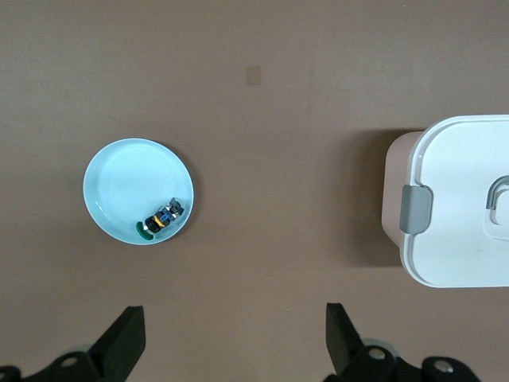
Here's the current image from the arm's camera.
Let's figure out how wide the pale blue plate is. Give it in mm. 183 mm
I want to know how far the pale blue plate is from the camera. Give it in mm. 532 mm
